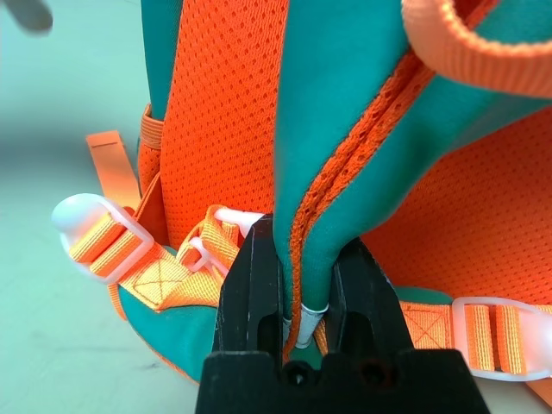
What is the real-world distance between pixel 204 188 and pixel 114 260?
0.05 m

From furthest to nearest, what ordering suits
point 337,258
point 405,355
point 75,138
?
point 75,138
point 337,258
point 405,355

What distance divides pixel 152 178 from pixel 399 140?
0.13 metres

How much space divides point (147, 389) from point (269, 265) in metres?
0.13

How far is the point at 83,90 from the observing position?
345mm

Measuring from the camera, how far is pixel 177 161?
15.3cm

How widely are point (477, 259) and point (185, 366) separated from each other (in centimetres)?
11.3

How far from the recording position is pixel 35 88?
1.101 feet

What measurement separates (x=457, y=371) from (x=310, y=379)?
0.03m

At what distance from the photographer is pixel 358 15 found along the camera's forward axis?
0.06 m

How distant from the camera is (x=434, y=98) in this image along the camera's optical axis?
6.1 cm

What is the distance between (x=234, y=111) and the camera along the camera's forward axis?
13.1 centimetres

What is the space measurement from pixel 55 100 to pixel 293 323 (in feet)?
1.12

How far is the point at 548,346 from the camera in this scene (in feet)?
0.40

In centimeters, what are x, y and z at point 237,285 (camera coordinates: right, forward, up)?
(-0.8, 8.6, -2.0)

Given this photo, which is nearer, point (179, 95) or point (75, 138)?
point (179, 95)

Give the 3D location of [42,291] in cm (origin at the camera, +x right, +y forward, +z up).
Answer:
(-13.4, 19.7, -5.0)

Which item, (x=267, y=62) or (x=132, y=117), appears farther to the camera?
(x=132, y=117)

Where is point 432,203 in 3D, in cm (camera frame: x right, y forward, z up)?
(5.9, 12.2, 0.1)

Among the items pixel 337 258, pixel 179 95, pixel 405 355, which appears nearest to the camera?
pixel 405 355

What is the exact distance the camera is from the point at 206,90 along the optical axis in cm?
13.1

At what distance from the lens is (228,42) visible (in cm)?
11.9

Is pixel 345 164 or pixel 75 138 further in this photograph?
pixel 75 138
